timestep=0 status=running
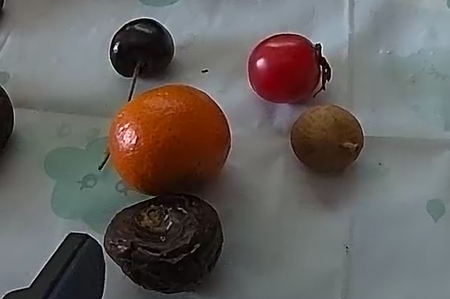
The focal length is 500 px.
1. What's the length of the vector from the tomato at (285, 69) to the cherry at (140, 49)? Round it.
6cm
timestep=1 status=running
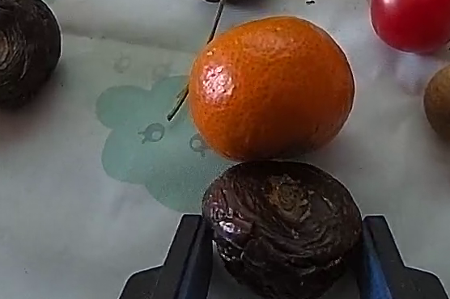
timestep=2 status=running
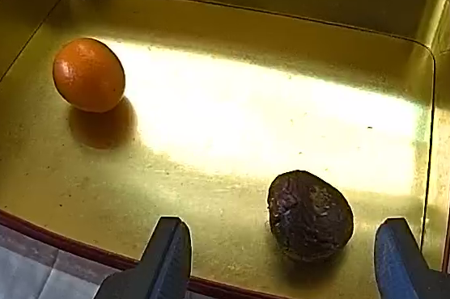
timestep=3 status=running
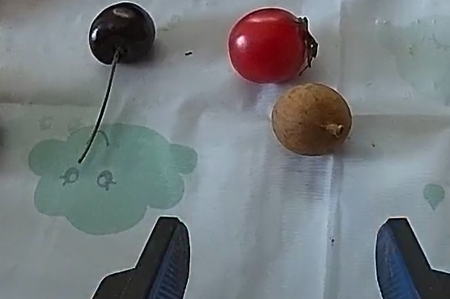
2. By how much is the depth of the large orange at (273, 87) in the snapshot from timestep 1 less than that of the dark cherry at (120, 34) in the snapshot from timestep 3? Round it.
8cm
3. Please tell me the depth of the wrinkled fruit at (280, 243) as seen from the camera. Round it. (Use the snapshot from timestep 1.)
11cm
